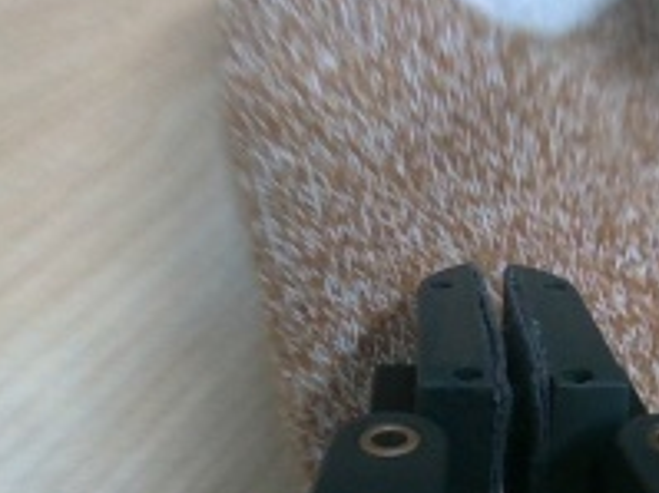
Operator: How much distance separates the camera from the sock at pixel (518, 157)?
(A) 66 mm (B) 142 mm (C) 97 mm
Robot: B
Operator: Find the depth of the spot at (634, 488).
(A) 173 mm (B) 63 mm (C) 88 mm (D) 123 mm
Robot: B
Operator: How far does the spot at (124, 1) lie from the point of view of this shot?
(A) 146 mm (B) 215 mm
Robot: B
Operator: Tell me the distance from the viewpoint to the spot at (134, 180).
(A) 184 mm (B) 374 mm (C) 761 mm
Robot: A
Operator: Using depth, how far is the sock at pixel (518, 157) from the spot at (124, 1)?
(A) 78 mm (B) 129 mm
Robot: B
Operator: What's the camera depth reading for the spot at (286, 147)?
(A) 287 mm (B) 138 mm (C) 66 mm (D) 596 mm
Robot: B
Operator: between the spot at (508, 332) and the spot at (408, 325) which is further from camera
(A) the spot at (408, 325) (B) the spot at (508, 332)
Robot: A
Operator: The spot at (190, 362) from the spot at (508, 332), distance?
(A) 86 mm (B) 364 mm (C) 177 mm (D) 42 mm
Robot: A
